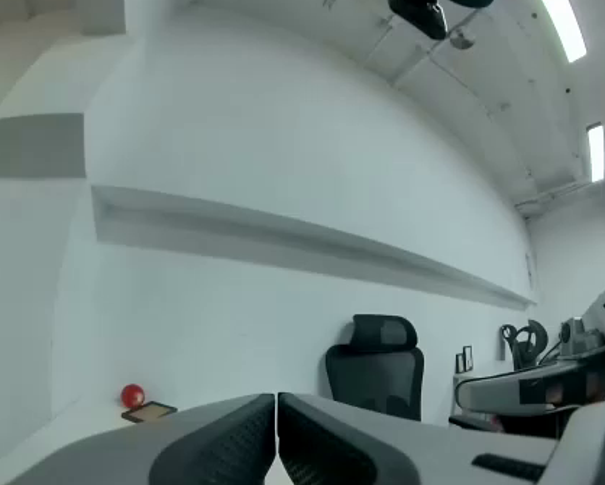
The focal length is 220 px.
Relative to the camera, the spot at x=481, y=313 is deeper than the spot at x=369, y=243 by 728 millimetres.
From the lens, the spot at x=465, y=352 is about 1507 millimetres away.
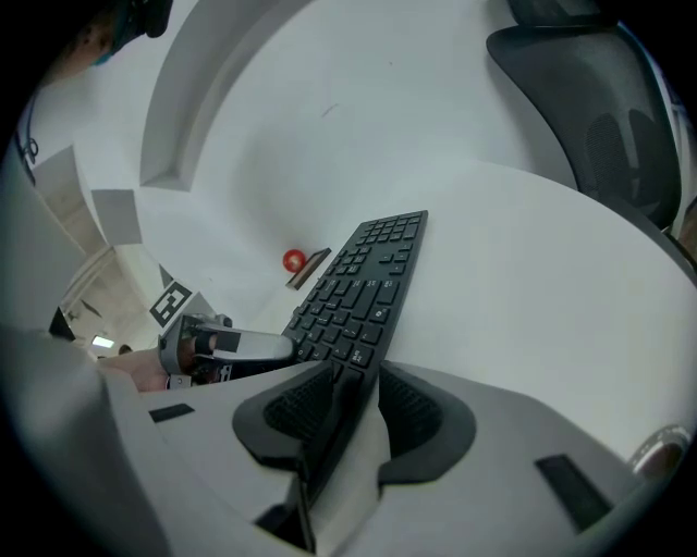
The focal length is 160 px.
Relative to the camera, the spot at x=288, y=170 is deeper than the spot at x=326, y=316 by 245 millimetres.
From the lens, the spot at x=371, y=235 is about 224 millimetres away.
